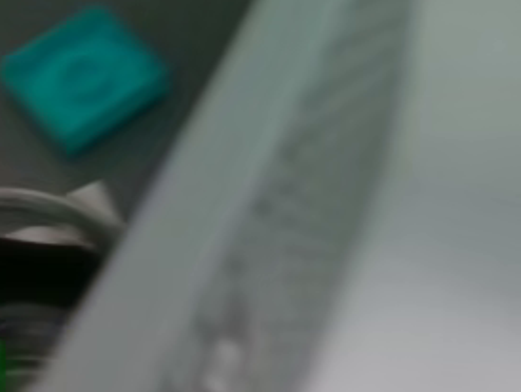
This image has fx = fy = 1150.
Confirm or deny: the blue block is wider than 2 centimetres. Answer: Yes
